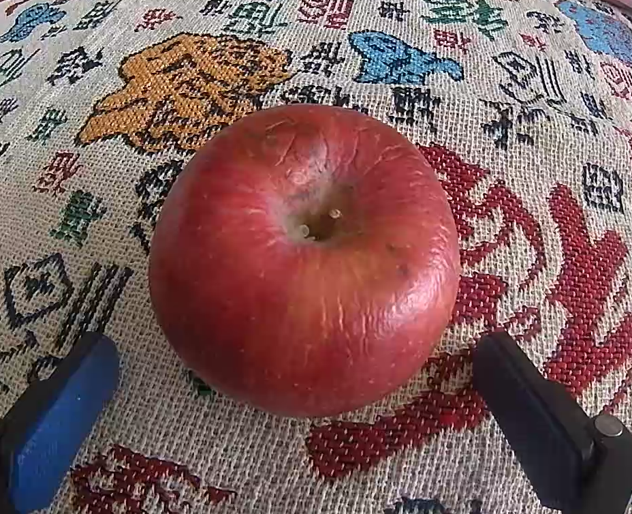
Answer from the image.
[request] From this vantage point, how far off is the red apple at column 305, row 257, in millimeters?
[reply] about 74 millimeters
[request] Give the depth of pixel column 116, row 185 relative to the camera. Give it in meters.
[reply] about 0.138 meters
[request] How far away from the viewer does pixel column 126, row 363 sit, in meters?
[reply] about 0.106 meters
